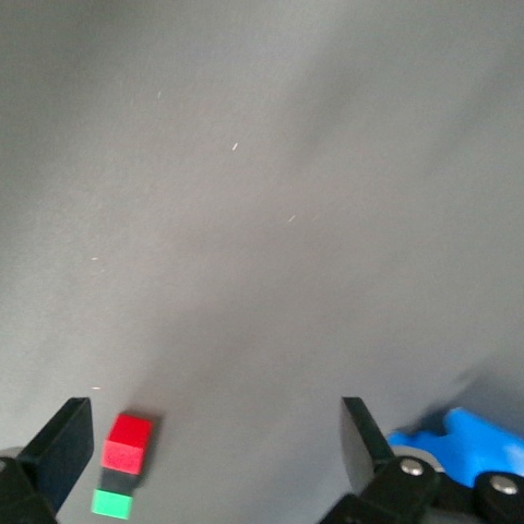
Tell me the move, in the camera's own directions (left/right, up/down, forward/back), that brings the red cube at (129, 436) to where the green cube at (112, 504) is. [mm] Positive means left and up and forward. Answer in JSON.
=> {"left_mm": 23, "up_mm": -78, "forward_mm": 27}
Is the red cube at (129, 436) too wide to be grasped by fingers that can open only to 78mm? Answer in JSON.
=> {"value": false}
